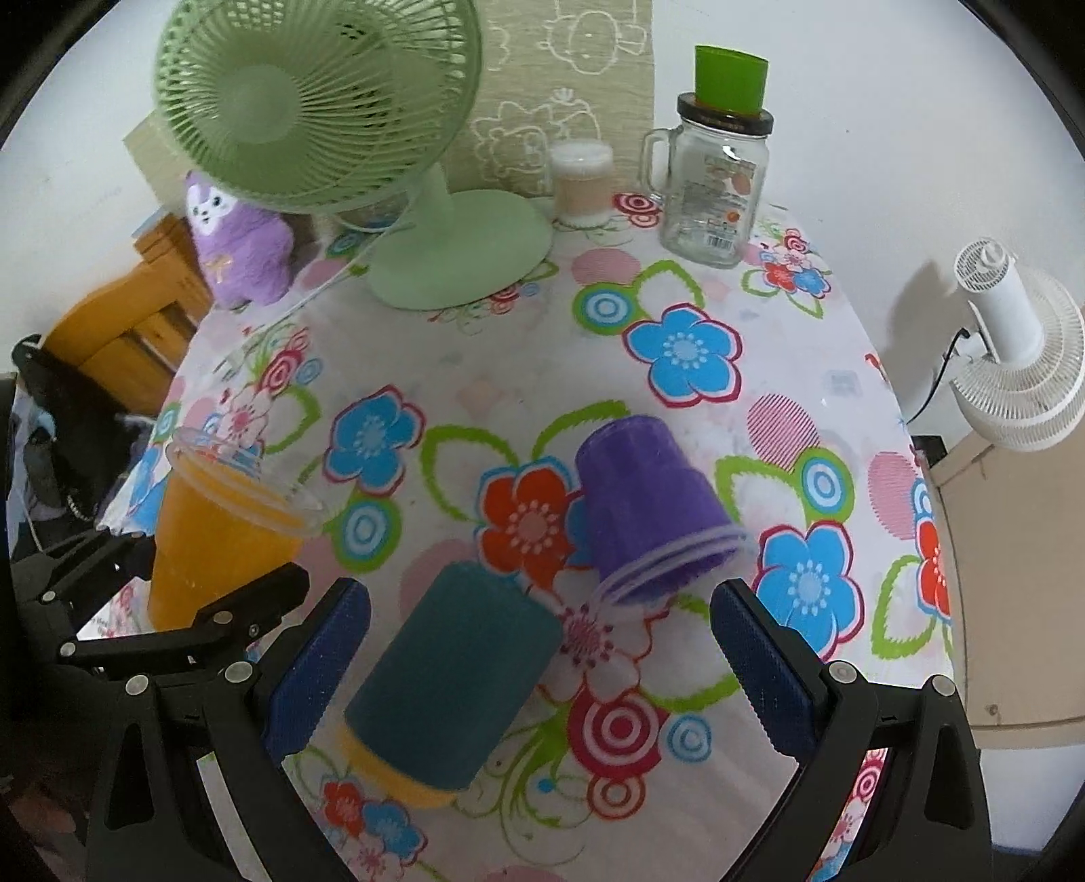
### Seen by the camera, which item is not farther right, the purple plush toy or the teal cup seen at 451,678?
The purple plush toy.

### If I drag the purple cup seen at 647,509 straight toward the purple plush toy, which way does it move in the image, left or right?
Left.

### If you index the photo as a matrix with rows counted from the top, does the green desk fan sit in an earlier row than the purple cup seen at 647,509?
Yes.

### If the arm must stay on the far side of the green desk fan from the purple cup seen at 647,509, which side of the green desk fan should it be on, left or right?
Left.

